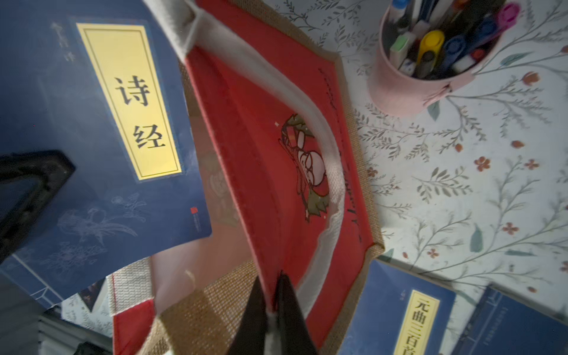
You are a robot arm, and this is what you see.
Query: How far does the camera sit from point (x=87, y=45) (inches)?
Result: That's 4.1 in.
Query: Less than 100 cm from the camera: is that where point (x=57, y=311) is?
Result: Yes.
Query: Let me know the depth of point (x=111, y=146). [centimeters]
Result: It's roughly 12.6 cm from the lens.
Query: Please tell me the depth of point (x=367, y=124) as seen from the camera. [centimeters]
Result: I'd estimate 30.4 cm.
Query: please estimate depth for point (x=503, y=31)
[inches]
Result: Depth: 5.9 in.
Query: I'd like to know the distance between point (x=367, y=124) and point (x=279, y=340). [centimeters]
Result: Best guess: 29.9 cm.
